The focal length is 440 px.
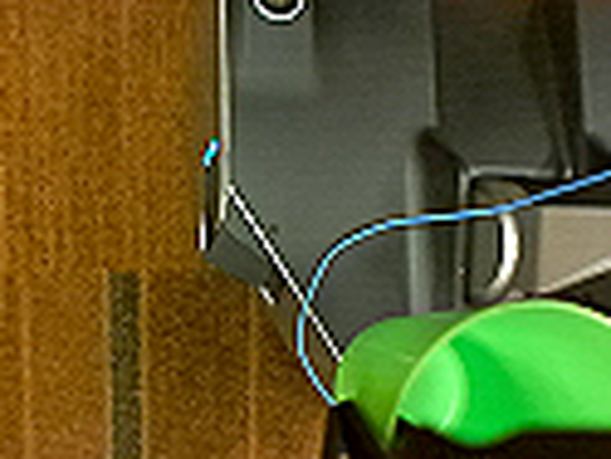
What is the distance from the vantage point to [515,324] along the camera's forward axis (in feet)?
0.527

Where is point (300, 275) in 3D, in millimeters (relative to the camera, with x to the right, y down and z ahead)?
(-5, 42, 398)

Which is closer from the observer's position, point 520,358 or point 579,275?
point 520,358

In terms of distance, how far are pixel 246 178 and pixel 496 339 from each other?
0.884 ft

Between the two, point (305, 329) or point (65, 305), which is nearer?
point (305, 329)

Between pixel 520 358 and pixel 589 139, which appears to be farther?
pixel 589 139

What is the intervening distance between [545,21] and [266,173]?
0.389 metres

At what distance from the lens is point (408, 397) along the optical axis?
0.178 m

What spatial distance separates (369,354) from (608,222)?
0.885ft

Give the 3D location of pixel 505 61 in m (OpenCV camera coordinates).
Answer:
(0.225, -0.191, 0.515)

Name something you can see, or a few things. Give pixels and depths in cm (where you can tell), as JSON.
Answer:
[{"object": "bright green bowl", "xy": [515, 373], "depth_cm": 17.4}, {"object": "thin blue cable", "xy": [393, 227]}]

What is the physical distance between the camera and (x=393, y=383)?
0.454ft

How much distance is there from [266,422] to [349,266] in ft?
1.448

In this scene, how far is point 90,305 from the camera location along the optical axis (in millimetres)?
648

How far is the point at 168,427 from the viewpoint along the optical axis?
691 millimetres

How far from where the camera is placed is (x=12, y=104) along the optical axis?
1.994 ft

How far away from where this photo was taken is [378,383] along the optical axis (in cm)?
14.7

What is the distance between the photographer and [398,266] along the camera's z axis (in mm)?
430
